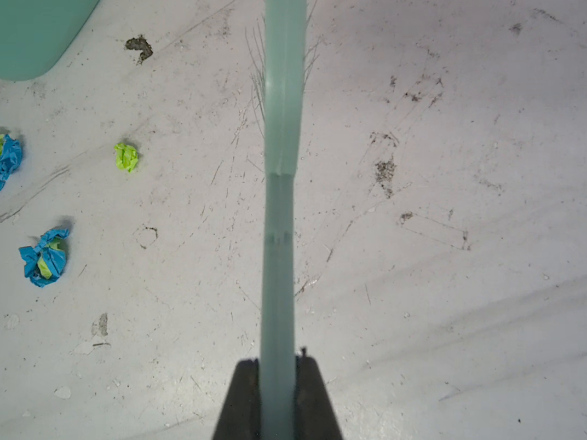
[request] The spot at (x=539, y=97) to the spot at (x=479, y=294), how far?
(A) 14.1 cm
(B) 39.5 cm
(C) 8.5 cm
(D) 23.6 cm
[reply] A
[request] If I drew a straight line from the spot at (x=511, y=250) to the spot at (x=485, y=271), how long would it be?
[reply] 2.3 cm
[request] Can you measure the spot at (x=230, y=255) to the spot at (x=438, y=265)?
(A) 11.2 cm
(B) 16.3 cm
[reply] B
[request] What's the depth to the spot at (x=479, y=294)?
(A) 61.3 cm
(B) 28.4 cm
[reply] B
[request] How far off is the spot at (x=511, y=250) from whoever took this picture?
(A) 50.5 cm
(B) 8.5 cm
(C) 15.4 cm
(D) 27.9 cm
[reply] D
[request] please estimate depth for the spot at (x=449, y=337)
(A) 28.8 cm
(B) 57.6 cm
[reply] A
[request] Is the gap between the camera and the spot at (x=485, y=271) smaller than 12 cm?
(A) Yes
(B) No
[reply] B
